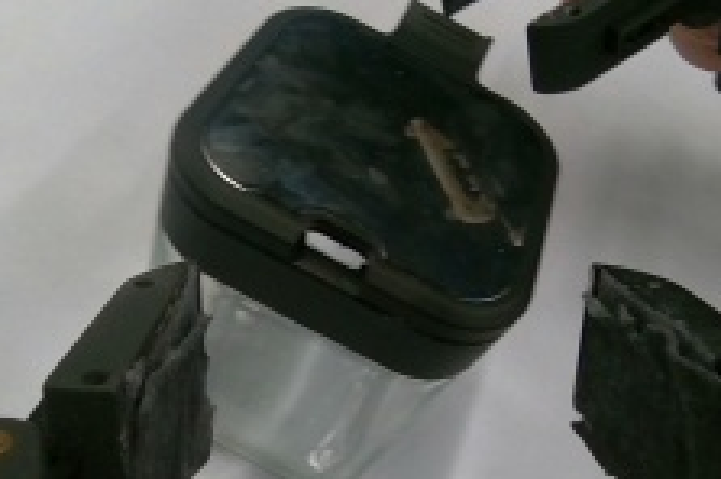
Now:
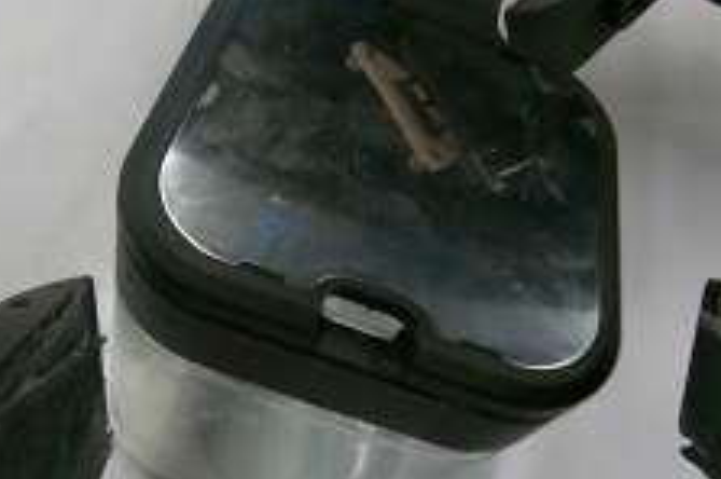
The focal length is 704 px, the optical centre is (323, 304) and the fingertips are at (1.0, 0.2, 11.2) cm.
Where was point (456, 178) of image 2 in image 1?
[422, 167]
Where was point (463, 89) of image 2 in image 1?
[441, 113]
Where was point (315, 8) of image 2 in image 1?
[336, 42]
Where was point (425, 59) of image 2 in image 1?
[414, 89]
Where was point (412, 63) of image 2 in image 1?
[403, 89]
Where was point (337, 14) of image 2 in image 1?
[352, 48]
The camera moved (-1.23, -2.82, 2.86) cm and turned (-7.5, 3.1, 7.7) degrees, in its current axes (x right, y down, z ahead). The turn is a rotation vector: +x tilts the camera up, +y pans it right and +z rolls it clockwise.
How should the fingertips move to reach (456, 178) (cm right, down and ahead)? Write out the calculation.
In image 1: (422, 167)
Lens distortion: small
Without the rotation = (422, 167) rotated by (7.5, -3.1, -7.7) degrees = (360, 60)
Shift in y = 60 - 178 = -118 px
Pixels from centre = 60 - 304 = -244 px
Depth = (focal length · move down - pixels from centre · move ahead) / shift = (704 · (-2.82) - (-244) · 2.86) / (-118) = (-1985.28 - (-697.84)) / (-118) = -1287.44 / (-118) = 10.9 cm
Right of the camera = (x - centre x) · depth / focal length = (456 - 323) · 10.9 / 704 = 2.1 cm
Down from the camera = (y - centre y) · depth / focal length = (178 - 304) · 10.9 / 704 = -2.0 cm
From the fingertips = (right, down, depth) - fingertips = (2.1, -2.0, 10.9) - (1.0, 0.2, 11.2) = (1.1, -2.2, -0.3) cm
Would the fingertips close on that exact spot? no
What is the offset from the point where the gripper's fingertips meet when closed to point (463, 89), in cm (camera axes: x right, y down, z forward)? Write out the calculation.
In image 1: (441, 113)
Lens distortion: small
Without the rotation = (441, 113) rotated by (7.5, -3.1, -7.7) degrees = (373, -1)
Shift in x = 373 - 463 = -90 px
Pixels from centre = 373 - 323 = 50 px
Depth = (focal length · move right - pixels from centre · move ahead) / shift = (704 · (-1.23) - 50 · 2.86) / (-90) = (-865.92 - 143) / (-90) = -1008.92 / (-90) = 11.2 cm
Right of the camera = (x - centre x) · depth / focal length = (463 - 323) · 11.2 / 704 = 2.2 cm
Down from the camera = (y - centre y) · depth / focal length = (89 - 304) · 11.2 / 704 = -3.4 cm
From the fingertips = (right, down, depth) - fingertips = (2.2, -3.4, 11.2) - (1.0, 0.2, 11.2) = (1.2, -3.6, 0.0) cm
Would the fingertips close on that exact spot? no
